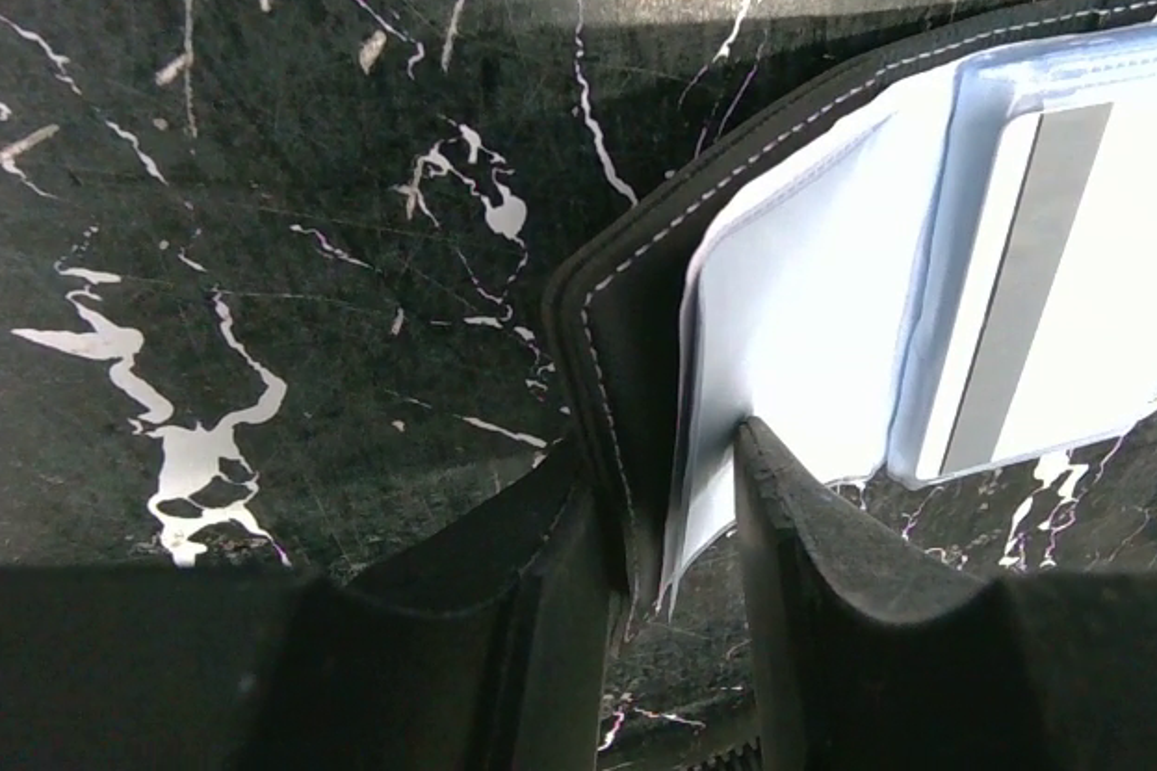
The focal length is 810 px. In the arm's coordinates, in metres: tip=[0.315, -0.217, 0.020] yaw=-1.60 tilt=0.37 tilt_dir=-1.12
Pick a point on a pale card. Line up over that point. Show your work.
Pale card: pixel (1048, 251)
Spot straight below the gripper: (674, 428)
Error right in the picture: about 0.063 m
Error up in the picture: about 0.033 m
Picture right, in the arm's axes = (cos(yaw), sin(yaw)) = (cos(-1.60), sin(-1.60)) = (-0.029, -1.000)
Picture up, in the arm's axes = (-sin(yaw), cos(yaw)) = (1.000, -0.029)
Move = error right * picture right + error up * picture up = 0.063 * (-0.029, -1.000) + 0.033 * (1.000, -0.029) = (0.031, -0.064) m
Goal = tip + move = (0.315, -0.217) + (0.031, -0.064) = (0.346, -0.281) m
Length of the move = sqrt(0.031^2 + (-0.064)^2) = 0.071 m
Lined up already (within 0.02 m)? 0.071 >= 0.02, so no
